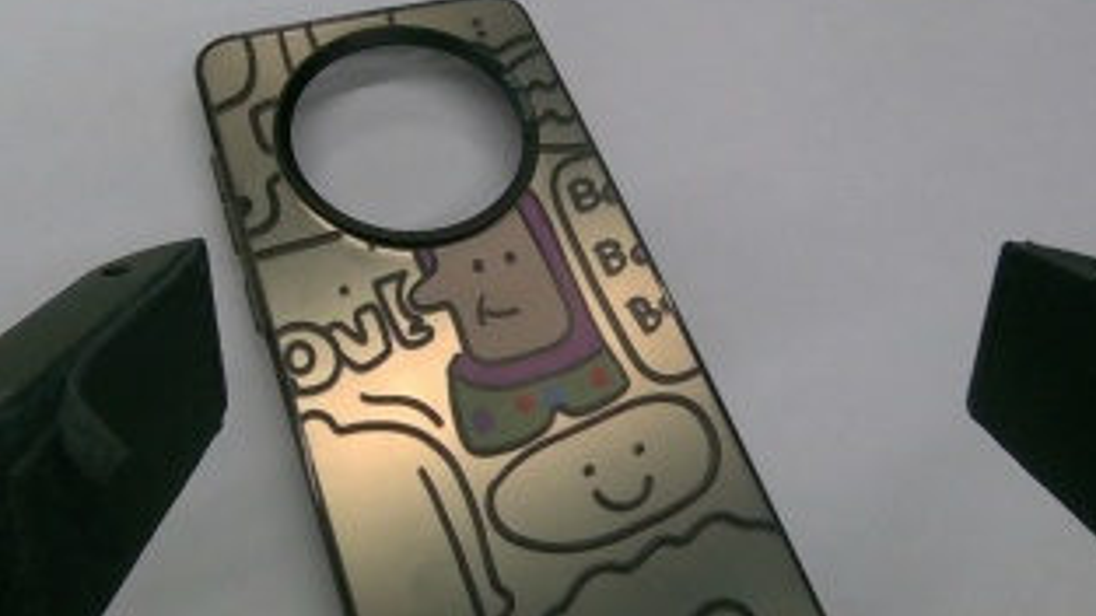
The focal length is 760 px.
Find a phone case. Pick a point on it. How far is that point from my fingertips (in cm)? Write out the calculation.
Where the fingertips would meet: at (583, 299), depth ≈ 11.2 cm
Phone case: at (555, 530), depth ≈ 13.2 cm
Forward = object depth − fingertip depth = 13.2 − 11.2 = 2.0 cm
Right of the fingertips ≈ -0.3 cm
Down from the fingertips ≈ 4.2 cm
Distance = √(forward² + right² + down²) = √(2.0² + (-0.3)² + 4.2²) = 4.7 cm
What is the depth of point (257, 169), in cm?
15.5
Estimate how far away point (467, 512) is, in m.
0.132
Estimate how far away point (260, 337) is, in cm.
14.9
